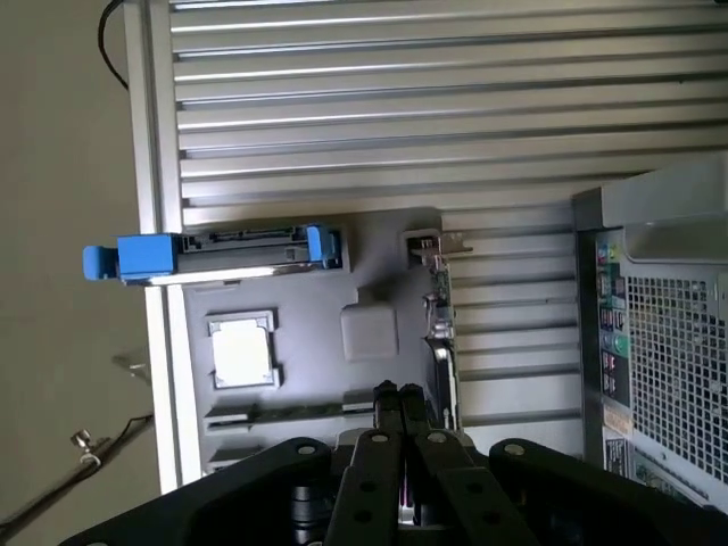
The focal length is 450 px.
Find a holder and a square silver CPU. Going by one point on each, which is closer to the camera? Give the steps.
Holder: at (371, 330), depth: about 22.9 cm
Square silver CPU: at (241, 352), depth: about 35.5 cm
Compare the depths: 22.9 < 35.5
Closer to the camera: holder
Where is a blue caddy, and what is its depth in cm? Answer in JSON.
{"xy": [228, 254], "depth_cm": 21.8}
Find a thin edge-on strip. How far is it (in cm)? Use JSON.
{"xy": [284, 411], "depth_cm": 36.9}
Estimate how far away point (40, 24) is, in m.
1.22
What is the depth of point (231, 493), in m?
0.09
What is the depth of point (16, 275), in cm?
123.7
